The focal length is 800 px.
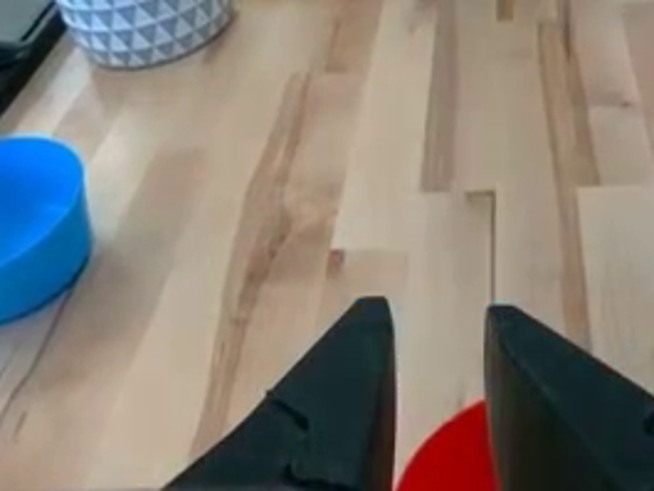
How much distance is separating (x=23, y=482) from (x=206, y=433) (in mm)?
83

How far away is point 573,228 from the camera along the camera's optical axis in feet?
1.345

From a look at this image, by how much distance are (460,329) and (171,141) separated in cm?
25.2

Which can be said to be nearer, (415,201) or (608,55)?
(415,201)

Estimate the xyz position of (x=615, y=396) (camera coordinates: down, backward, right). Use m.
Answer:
(0.015, -0.077, 0.028)

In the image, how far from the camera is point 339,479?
0.063m

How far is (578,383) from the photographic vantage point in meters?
0.079

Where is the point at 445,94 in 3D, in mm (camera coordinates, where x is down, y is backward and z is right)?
(-98, -514, 77)

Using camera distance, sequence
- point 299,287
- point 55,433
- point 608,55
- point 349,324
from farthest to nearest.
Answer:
1. point 608,55
2. point 299,287
3. point 55,433
4. point 349,324

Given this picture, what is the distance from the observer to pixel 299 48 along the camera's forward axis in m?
0.589

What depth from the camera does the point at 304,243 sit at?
442mm

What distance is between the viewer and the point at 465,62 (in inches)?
21.07

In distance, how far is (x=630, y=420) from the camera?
0.234ft

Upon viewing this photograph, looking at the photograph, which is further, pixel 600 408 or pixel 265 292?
pixel 265 292

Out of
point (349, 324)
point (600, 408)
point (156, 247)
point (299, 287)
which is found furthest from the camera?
point (156, 247)

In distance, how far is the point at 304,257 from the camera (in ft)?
1.419

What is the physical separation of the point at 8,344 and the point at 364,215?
0.654 feet

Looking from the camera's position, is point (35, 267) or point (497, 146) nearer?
point (35, 267)

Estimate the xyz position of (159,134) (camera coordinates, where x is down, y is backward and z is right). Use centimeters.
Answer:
(-7.5, -54.3, -11.2)

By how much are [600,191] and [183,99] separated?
0.973 ft

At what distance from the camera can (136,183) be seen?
509 millimetres

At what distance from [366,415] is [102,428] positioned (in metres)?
0.332

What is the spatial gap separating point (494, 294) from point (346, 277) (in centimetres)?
7.7
